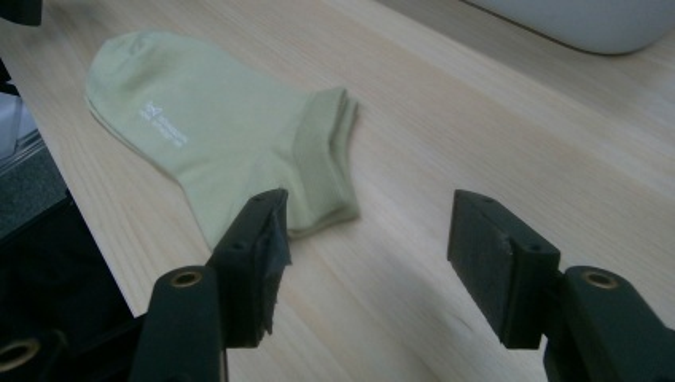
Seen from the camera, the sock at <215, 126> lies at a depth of 192 millimeters.
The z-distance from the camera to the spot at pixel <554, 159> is 155 millimeters.
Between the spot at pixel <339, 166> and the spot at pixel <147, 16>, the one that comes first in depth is the spot at pixel <339, 166>.
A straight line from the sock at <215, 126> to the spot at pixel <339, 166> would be 77 millimeters long.
